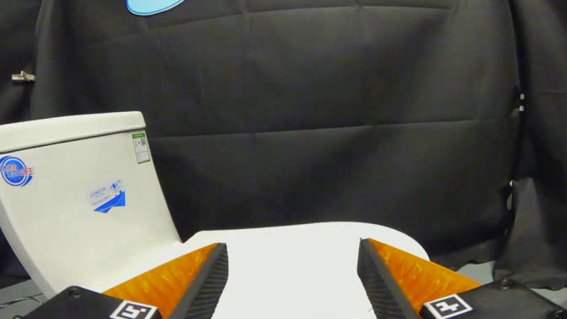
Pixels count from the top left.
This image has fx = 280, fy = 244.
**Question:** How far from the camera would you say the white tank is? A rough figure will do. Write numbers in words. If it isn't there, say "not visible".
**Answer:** thirty-five centimetres

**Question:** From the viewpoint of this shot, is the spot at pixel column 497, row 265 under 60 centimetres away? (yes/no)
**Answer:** no

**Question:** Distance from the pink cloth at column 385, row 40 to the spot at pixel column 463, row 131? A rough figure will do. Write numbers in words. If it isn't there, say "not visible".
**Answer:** not visible

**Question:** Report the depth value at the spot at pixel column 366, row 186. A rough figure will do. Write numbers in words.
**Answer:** seventy-seven centimetres

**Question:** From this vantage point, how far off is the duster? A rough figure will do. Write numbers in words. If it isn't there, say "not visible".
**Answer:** not visible

